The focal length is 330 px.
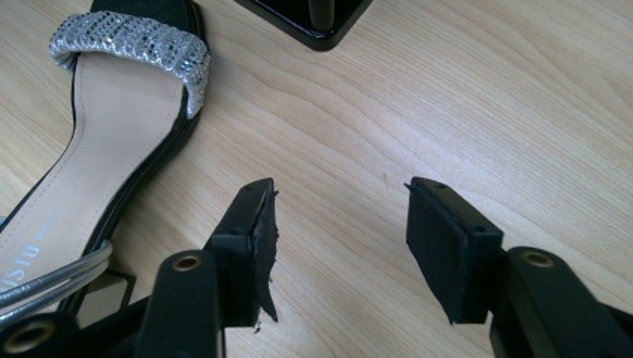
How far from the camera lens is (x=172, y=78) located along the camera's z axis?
198 millimetres

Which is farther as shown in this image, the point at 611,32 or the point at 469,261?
the point at 611,32

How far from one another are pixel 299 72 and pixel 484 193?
0.450 ft

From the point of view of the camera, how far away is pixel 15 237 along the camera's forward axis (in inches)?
6.00

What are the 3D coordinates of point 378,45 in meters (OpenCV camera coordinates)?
(0.042, -0.089, 0.215)

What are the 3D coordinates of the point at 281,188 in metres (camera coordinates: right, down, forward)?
(-0.020, 0.005, 0.197)

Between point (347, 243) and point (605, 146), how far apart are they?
165 mm

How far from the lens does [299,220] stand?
0.192 m

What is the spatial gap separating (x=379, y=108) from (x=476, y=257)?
0.482 ft

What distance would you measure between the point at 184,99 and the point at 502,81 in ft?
0.652

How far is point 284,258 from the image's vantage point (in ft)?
0.616

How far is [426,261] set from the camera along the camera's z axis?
0.309 ft

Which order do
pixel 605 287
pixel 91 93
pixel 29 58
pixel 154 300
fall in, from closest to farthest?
pixel 154 300, pixel 605 287, pixel 91 93, pixel 29 58

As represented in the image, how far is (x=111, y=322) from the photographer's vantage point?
0.201 feet

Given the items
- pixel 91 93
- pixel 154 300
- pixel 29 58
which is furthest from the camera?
pixel 29 58

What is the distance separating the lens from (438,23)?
0.216 m

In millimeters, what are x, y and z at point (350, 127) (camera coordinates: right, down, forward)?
(22, -33, 203)

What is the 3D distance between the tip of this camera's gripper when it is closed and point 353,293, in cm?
9.0

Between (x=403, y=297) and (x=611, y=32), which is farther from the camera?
(x=611, y=32)

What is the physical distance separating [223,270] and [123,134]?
0.509ft

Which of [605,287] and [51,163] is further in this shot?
[51,163]

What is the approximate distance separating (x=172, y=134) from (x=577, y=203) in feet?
0.784

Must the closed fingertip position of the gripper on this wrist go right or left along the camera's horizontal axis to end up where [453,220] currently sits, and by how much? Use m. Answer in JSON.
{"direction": "right", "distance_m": 0.025}

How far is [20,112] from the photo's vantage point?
0.218 meters

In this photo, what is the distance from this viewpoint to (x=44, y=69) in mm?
224

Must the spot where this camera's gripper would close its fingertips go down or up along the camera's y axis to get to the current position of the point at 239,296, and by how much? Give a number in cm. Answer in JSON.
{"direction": "down", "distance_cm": 1.8}

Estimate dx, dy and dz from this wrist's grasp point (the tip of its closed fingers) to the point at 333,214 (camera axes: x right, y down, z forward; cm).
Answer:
(0.2, 1.2, 8.0)
